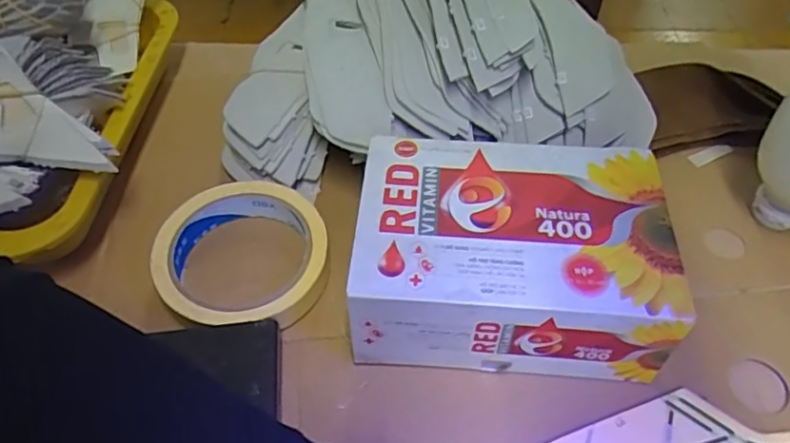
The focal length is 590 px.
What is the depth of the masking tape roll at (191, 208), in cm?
34.7
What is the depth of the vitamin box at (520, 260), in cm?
32.0
